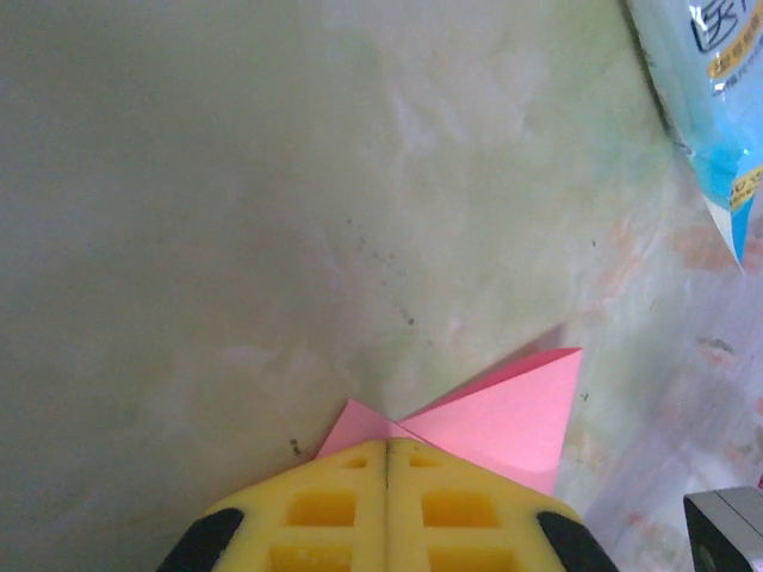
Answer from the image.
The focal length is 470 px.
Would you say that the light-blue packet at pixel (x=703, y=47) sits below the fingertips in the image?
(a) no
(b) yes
(a) no

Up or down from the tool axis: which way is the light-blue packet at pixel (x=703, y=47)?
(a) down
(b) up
(b) up

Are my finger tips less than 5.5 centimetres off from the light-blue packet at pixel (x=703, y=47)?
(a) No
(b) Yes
(a) No

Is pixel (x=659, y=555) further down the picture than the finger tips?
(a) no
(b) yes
(b) yes

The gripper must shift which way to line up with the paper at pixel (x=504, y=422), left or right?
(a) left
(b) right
(b) right

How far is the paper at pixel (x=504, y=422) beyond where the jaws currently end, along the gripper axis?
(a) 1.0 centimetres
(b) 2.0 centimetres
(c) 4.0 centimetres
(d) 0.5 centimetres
(b) 2.0 centimetres

